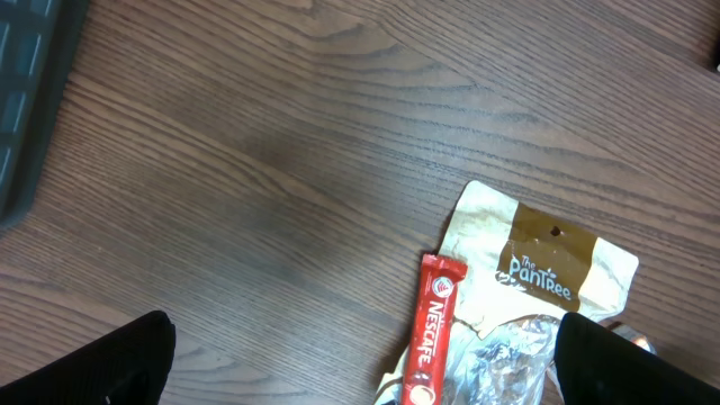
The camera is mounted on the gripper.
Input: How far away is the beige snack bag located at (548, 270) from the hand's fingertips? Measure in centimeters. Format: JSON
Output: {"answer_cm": 23.2}
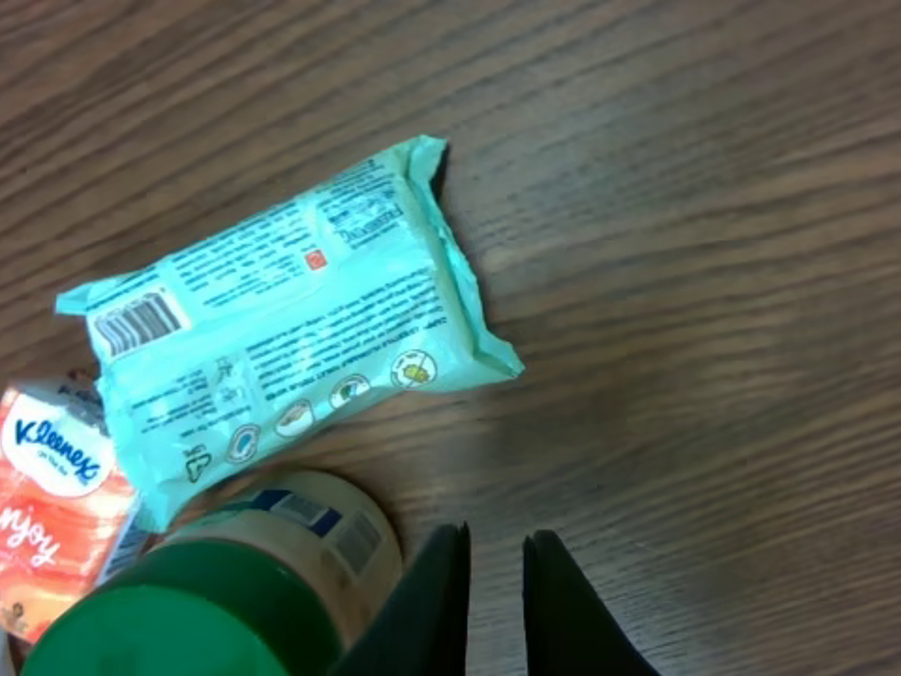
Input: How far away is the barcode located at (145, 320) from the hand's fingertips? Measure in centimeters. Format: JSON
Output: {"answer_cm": 14.2}
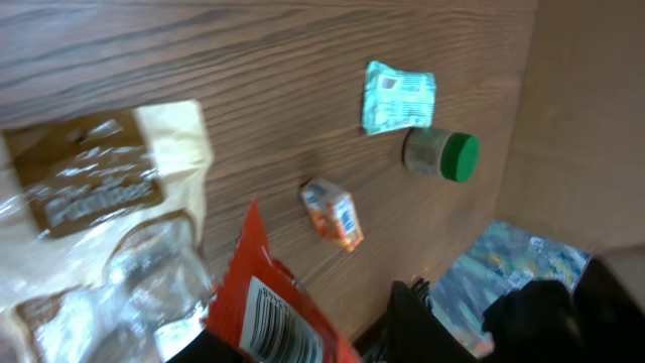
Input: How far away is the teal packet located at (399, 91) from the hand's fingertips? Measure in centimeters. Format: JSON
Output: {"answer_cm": 34.5}
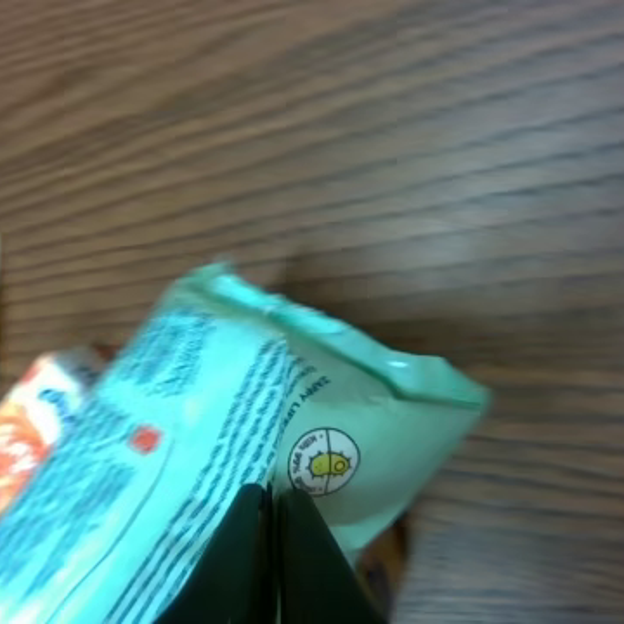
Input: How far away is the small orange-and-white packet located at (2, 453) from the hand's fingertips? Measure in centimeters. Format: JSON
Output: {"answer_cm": 16.7}
